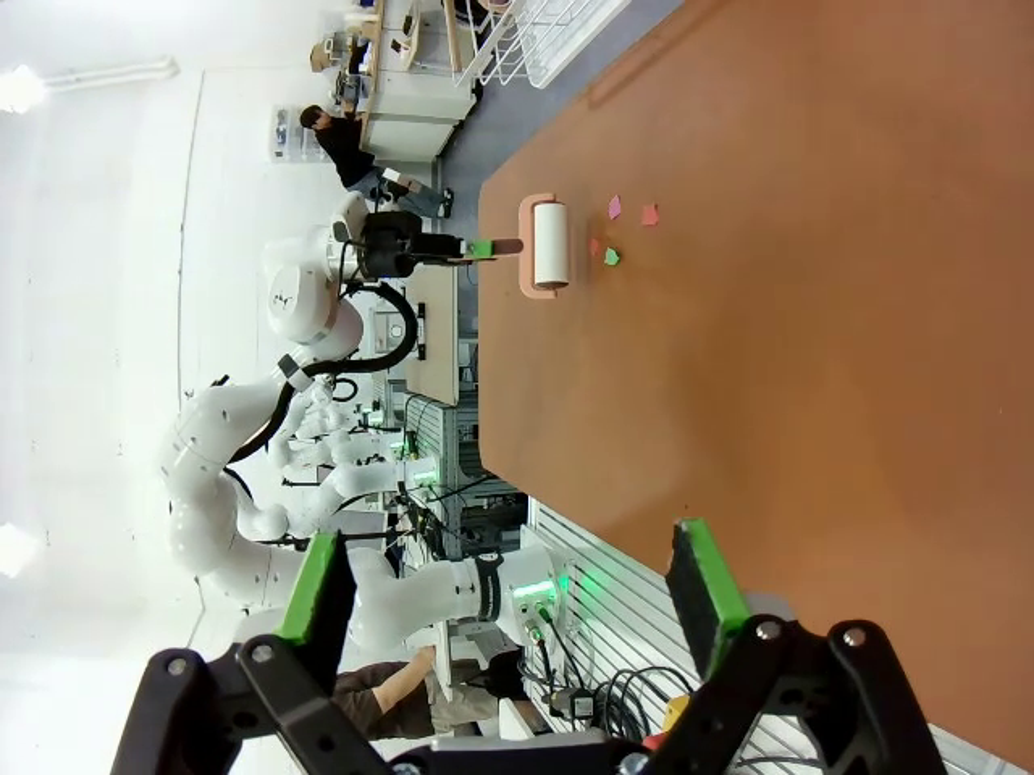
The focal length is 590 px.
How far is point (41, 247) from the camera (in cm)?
341.8
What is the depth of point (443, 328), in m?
2.30
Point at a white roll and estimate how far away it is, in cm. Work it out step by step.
Location: (551, 217)
Edges: (550, 204), (550, 288)
Apparent size = 288 - 204 = 84 px
Real size ~ 11.0 cm
Depth = focal length * real size / apparent size = 590 * 11.0 / 84 = 77.3 cm
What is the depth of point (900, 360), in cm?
32.3
